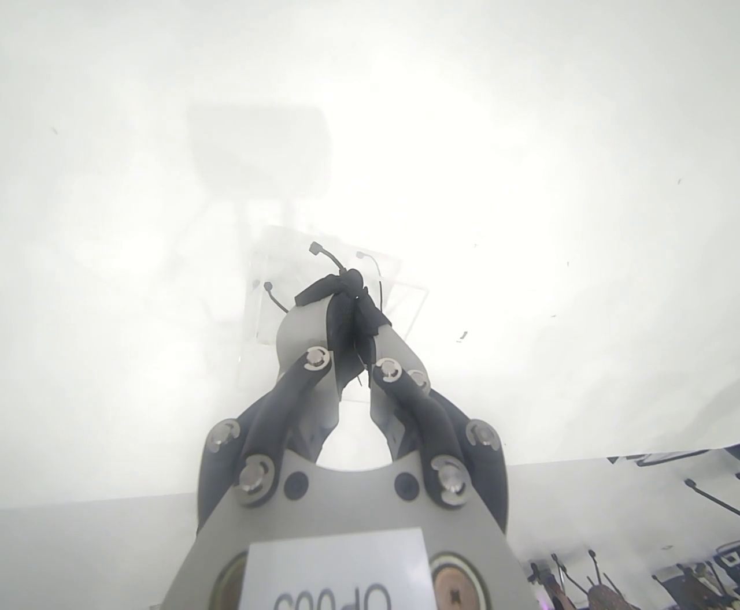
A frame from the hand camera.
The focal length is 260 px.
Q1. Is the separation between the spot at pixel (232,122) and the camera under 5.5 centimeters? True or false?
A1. False.

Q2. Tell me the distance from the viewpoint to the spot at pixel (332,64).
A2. 12.0 centimeters.

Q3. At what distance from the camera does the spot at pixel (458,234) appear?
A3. 16.9 centimeters.

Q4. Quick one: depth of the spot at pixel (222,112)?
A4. 12.4 centimeters.

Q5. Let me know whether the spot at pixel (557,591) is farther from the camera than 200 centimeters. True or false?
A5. True.

